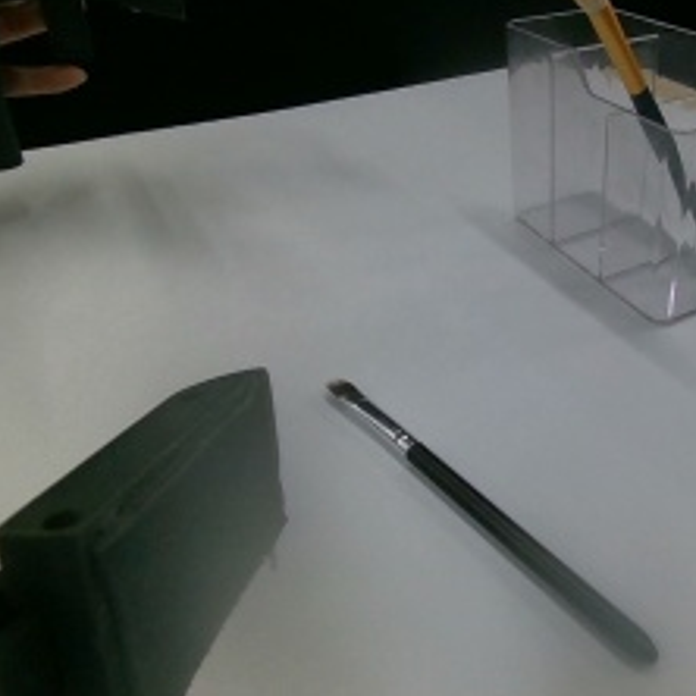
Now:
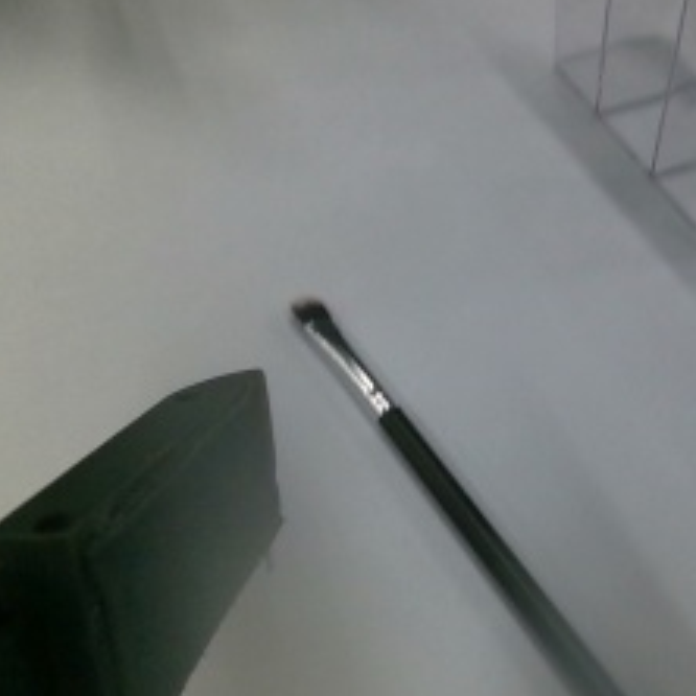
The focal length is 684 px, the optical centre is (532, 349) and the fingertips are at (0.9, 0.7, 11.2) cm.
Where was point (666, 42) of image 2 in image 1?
[597, 194]
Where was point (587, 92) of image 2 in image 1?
[543, 231]
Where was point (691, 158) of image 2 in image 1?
[628, 266]
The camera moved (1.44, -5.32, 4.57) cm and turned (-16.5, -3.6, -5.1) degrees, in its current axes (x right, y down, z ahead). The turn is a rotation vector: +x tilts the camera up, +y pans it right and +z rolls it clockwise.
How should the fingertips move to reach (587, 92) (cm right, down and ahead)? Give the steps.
In image 1: (543, 231)
Lens distortion: small
Corrected for the turn = (543, 231) rotated by (16.5, 3.6, 5.1) degrees = (611, 14)
Disparity in y = 14 - 92 = -78 px
Pixels from centre = 14 - 349 = -335 px
Depth = (focal length * move down - pixels from centre * move ahead) / disparity = (684 * (-5.32) - (-335) * 4.57) / (-78) = (-3638.88 - (-1530.95)) / (-78) = -2107.93 / (-78) = 27.0 cm
Right of the camera = (x - centre x) * depth / focal length = (587 - 532) * 27.0 / 684 = 2.2 cm
Down from the camera = (y - centre y) * depth / focal length = (92 - 349) * 27.0 / 684 = -10.1 cm
From the fingertips = (right, down, depth) - fingertips = (2.2, -10.1, 27.0) - (0.9, 0.7, 11.2) = (1.3, -10.8, 15.8) cm
Would closing now pinch that exact spot? no
